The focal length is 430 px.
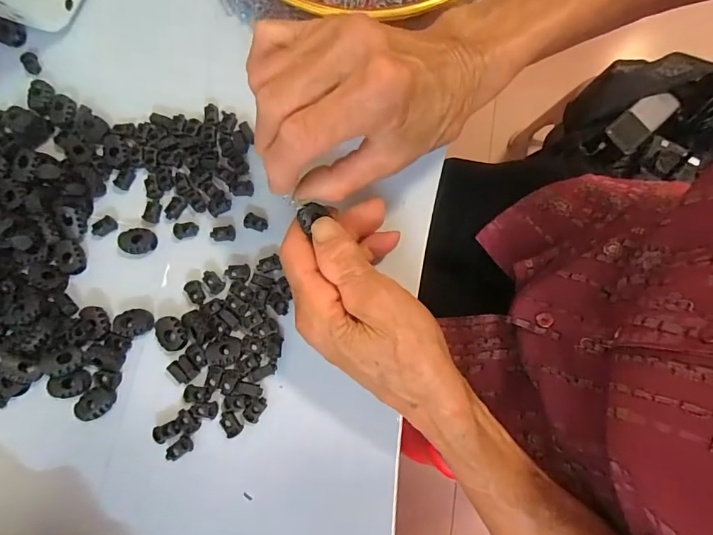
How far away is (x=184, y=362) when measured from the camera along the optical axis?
260 mm

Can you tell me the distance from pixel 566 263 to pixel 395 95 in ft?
0.74

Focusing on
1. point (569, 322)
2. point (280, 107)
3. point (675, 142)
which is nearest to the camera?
point (280, 107)

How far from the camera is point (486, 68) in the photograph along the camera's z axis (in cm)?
21.9

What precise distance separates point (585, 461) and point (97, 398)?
315mm

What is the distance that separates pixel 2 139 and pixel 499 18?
31.2 cm

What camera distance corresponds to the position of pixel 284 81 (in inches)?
7.45

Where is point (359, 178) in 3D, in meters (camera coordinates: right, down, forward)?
(0.002, -0.047, 0.227)

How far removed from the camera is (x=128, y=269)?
28.1cm

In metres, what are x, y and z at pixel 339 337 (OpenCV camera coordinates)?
(-0.008, 0.034, 0.209)

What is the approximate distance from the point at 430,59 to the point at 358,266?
0.344 ft

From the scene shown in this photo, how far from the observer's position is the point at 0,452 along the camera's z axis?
0.25m

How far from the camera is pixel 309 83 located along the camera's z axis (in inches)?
7.40

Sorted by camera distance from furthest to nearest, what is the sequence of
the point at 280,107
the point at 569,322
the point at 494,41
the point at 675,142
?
the point at 675,142, the point at 569,322, the point at 494,41, the point at 280,107

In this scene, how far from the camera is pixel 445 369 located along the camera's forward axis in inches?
8.25

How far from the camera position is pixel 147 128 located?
29.1 centimetres

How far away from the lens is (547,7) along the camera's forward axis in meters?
0.22

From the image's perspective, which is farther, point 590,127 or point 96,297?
point 590,127

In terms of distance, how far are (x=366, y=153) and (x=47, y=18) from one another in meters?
0.25

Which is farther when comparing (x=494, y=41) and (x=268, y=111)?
(x=494, y=41)

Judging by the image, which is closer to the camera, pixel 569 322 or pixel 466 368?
pixel 569 322

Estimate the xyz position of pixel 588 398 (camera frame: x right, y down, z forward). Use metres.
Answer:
(0.166, 0.094, 0.307)

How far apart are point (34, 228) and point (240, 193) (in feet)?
0.42
